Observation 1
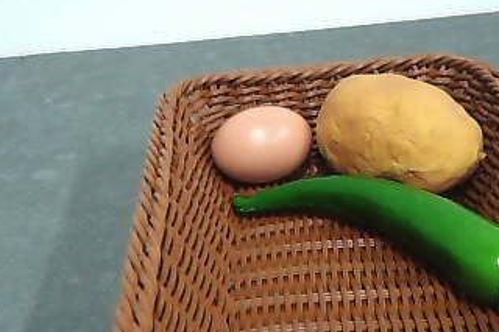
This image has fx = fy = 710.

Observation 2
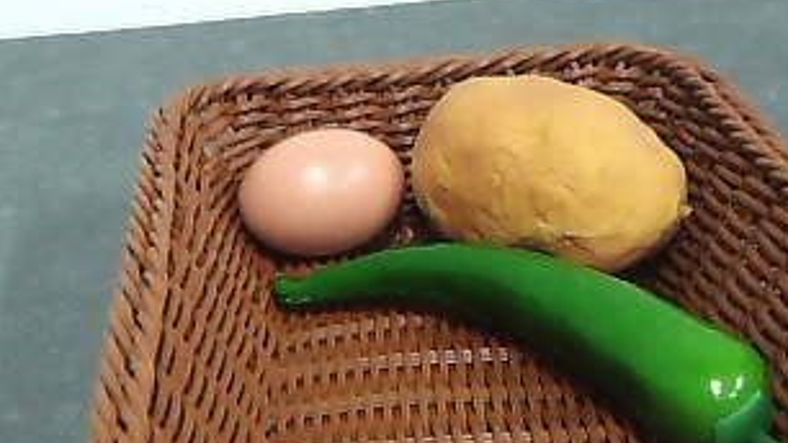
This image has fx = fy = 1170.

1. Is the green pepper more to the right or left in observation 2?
right
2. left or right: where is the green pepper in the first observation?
right
